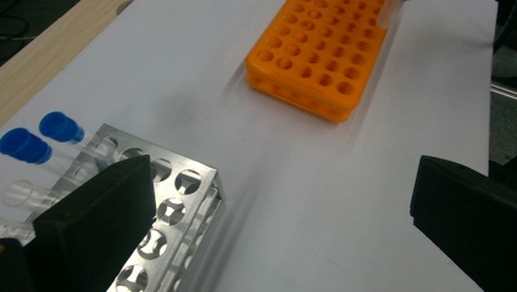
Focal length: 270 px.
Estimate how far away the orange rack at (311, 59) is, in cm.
29.9
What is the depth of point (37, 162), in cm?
15.3
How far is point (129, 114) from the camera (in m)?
0.298
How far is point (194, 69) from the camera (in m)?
0.330
